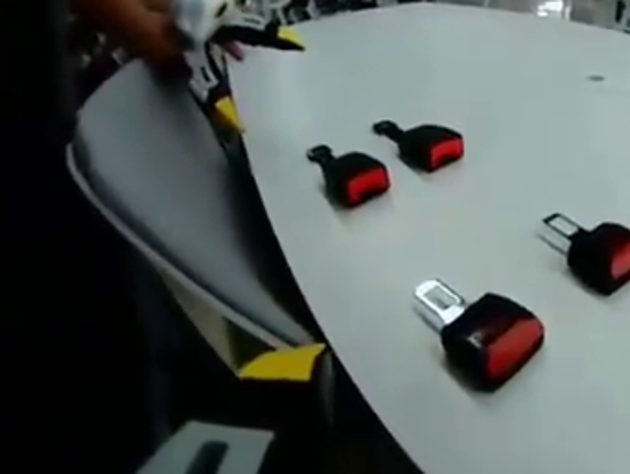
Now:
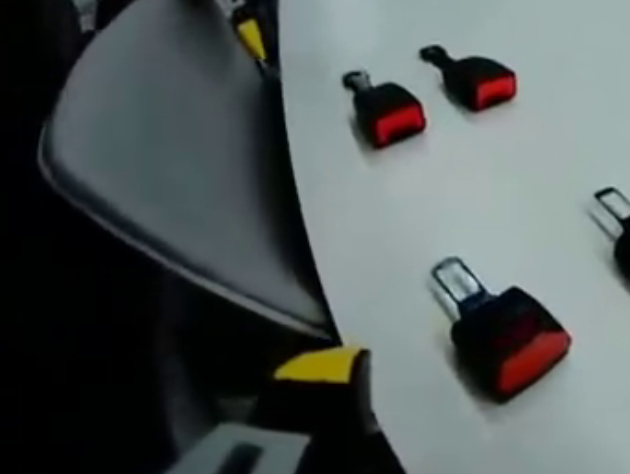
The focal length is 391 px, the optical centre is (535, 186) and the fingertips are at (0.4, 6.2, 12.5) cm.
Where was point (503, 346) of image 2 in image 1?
[487, 337]
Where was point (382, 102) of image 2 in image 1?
[347, 168]
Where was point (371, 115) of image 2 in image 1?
[340, 179]
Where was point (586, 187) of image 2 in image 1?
[535, 216]
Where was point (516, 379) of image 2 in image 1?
[502, 365]
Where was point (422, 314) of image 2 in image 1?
[412, 331]
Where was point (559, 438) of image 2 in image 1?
[545, 420]
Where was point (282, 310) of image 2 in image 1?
[285, 339]
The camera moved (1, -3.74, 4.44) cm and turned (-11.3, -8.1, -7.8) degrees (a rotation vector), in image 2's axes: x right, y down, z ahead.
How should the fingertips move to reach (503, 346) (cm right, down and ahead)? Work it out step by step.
In image 1: (487, 337)
Lens distortion: small
Corrected for the turn = (487, 337) rotated by (11.3, 8.1, 7.8) degrees = (530, 249)
Shift in y = 249 − 346 = -97 px
Pixels from centre = 249 − 186 = 63 px
Depth = (focal length × move down − pixels from centre × move ahead) / shift = (391 × (-3.74) − 63 × 4.44) / (-97) = (-1462.34 − 279.72) / (-97) = -1742.06 / (-97) = 18.0 cm
Right of the camera ≈ -1.6 cm
Down from the camera ≈ 7.8 cm
Offset = (right, down, depth) − fingertips = (-1.6, 7.8, 18.0) − (0.4, 6.2, 12.5) = (-2.0, 1.6, 5.5) cm
Is that point where the fingertips would close? no
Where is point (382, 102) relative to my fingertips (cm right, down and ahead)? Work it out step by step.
In image 1: (347, 168)
Lens distortion: too large to triangulate
Depth by eye ≈ 31.1 cm
Right of the camera ≈ -13.1 cm
Down from the camera ≈ -7.2 cm
Offset = (right, down, depth) − fingertips = (-13.1, -7.2, 31.1) − (0.4, 6.2, 12.5) = (-13.5, -13.4, 18.6) cm
Is that point where the fingertips would close? no
